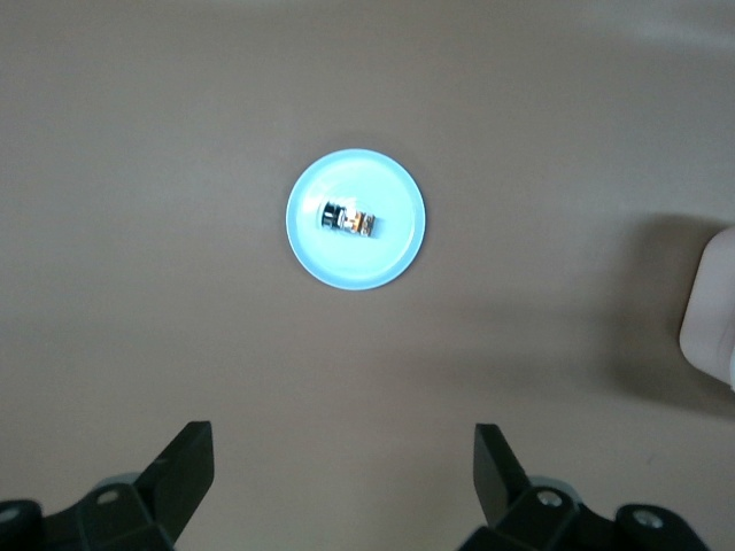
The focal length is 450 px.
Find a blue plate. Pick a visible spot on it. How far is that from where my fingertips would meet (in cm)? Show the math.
Where the fingertips would meet: pixel (343, 448), depth ≈ 16.4 cm
Blue plate: pixel (361, 178), depth ≈ 60.3 cm
Forward = object depth - fingertip depth = 60.3 - 16.4 = 43.9 cm
Right of the fingertips ≈ -0.3 cm
Down from the fingertips ≈ -20.0 cm
Distance = √(forward² + right² + down²) = √(43.9² + (-0.3)² + (-20.0)²) = 48.2 cm
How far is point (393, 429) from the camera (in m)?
0.63
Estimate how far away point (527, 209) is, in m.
0.60
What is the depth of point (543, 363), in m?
0.61
